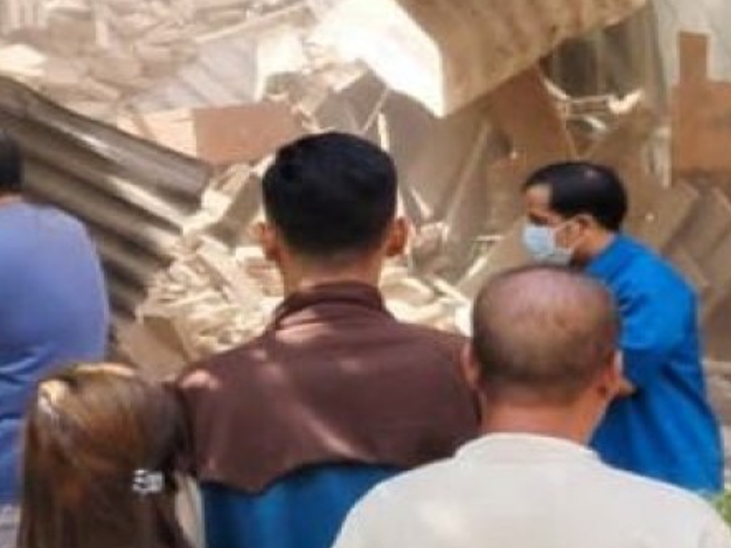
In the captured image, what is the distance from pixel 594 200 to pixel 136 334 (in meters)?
5.65

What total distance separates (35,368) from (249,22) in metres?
9.00

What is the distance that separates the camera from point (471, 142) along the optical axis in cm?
1346

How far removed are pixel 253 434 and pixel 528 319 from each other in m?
0.60

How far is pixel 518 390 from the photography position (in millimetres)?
3639

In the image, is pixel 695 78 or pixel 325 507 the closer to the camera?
pixel 325 507

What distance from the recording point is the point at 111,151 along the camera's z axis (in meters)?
12.6

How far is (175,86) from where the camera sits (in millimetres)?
14732

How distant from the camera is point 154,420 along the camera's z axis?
3946 mm

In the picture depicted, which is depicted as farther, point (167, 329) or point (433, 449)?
point (167, 329)

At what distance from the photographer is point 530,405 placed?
3640 mm

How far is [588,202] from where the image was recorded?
6948 mm

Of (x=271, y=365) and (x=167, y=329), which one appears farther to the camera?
(x=167, y=329)

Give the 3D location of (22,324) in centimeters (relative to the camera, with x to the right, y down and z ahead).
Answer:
(-84, 12, 651)

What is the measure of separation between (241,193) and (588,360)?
931cm

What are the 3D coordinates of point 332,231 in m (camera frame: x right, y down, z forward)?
(-0.05, -0.07, 4.14)

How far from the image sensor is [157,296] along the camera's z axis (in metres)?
12.4

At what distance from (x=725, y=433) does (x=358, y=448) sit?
325 inches

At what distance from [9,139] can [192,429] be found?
2.69 metres

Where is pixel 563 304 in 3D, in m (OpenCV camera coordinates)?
(0.27, 0.04, 3.65)

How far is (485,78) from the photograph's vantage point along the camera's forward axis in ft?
41.2
